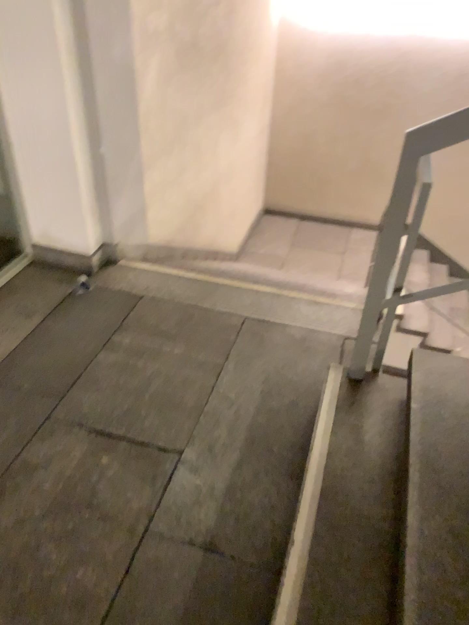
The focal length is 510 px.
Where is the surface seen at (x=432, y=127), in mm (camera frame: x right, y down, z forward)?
(559, -503, 1449)

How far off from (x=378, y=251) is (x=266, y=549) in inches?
39.6

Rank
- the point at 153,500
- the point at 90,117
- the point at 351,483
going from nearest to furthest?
1. the point at 351,483
2. the point at 153,500
3. the point at 90,117

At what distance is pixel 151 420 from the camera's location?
6.58ft

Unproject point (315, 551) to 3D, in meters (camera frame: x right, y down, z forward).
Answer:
(0.23, 0.68, 1.43)

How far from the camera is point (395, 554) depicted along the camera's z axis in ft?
4.64

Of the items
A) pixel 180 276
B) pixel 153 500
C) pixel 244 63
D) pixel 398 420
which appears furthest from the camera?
pixel 244 63

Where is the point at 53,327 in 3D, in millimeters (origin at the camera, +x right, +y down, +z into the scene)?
(-856, 102, 2451)

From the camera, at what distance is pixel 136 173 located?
2934 mm

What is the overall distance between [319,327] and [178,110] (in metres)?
2.07

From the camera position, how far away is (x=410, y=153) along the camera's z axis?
1.63m

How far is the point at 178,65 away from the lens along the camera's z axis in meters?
3.42

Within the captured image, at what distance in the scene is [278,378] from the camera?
2215 millimetres

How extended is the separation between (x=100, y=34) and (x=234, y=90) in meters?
2.54

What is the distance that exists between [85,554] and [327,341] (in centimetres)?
138

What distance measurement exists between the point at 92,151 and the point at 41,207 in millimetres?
395

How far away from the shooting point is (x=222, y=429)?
198 centimetres

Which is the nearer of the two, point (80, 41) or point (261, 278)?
point (80, 41)

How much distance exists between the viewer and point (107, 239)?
294 centimetres

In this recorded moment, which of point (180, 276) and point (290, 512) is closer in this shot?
point (290, 512)

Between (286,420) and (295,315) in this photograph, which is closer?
(286,420)

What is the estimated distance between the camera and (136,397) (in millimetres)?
2098

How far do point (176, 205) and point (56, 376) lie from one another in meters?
2.18
